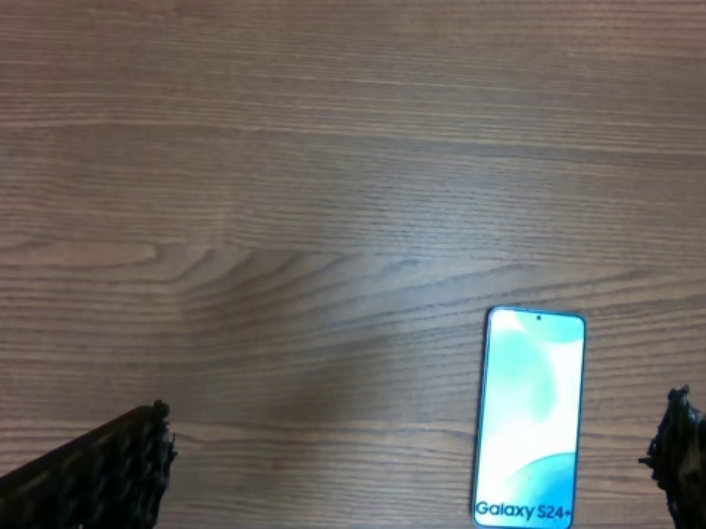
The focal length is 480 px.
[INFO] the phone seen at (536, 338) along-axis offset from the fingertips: 0.22 metres.
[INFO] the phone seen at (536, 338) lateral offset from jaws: 0.10 metres to the right.
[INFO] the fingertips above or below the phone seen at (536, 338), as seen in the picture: Below.
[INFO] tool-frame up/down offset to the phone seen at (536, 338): 0.13 metres down.
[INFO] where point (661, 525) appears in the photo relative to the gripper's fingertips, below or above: Below.
